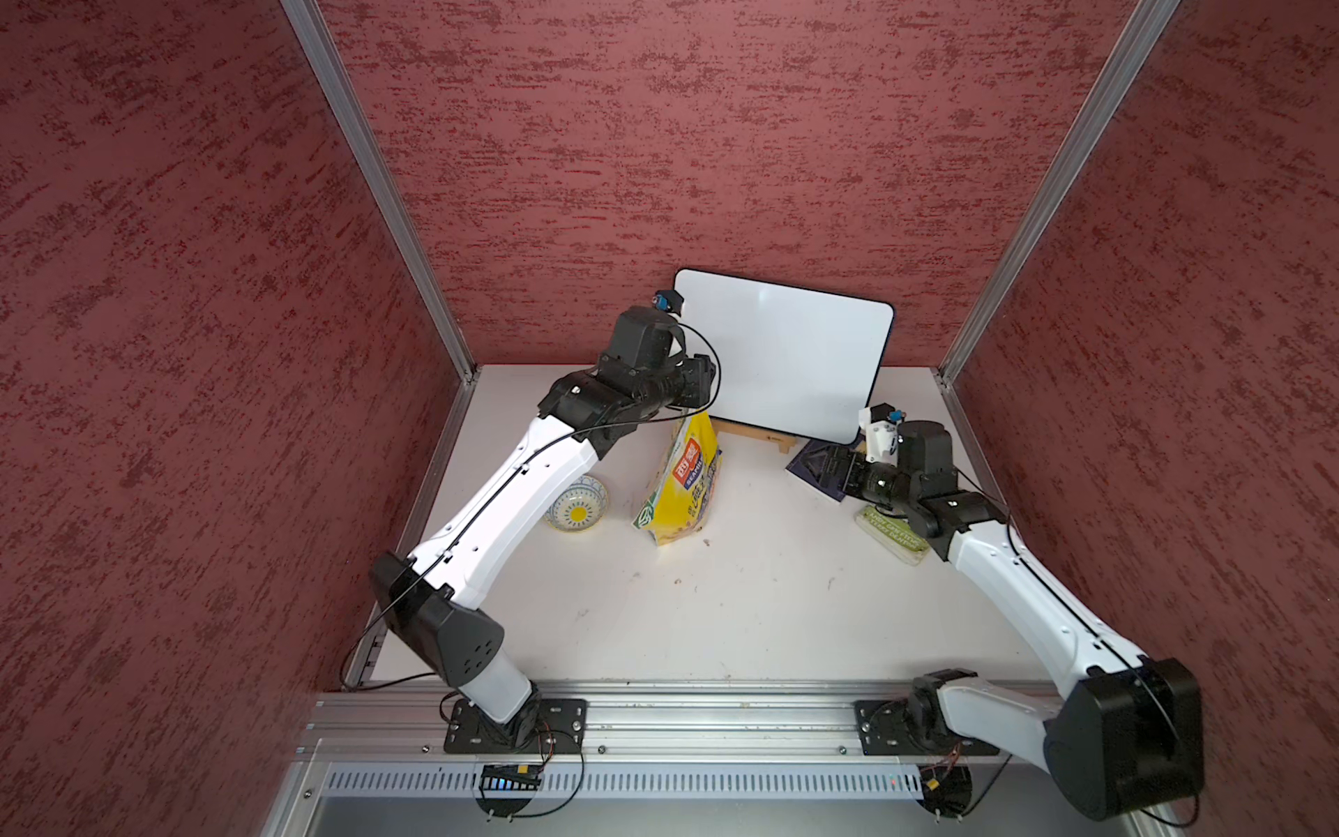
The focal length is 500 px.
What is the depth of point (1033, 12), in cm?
72.6
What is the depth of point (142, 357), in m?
0.518
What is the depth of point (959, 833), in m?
1.115
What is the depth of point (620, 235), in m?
0.992
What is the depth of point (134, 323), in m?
0.515
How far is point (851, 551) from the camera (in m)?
0.943
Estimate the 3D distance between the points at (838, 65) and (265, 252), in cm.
86.1
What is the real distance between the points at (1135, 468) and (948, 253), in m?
0.513
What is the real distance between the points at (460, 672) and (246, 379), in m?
0.489
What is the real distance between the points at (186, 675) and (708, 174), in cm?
99.4
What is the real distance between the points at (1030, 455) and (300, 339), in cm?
126.9
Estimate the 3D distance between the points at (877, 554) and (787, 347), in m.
0.420
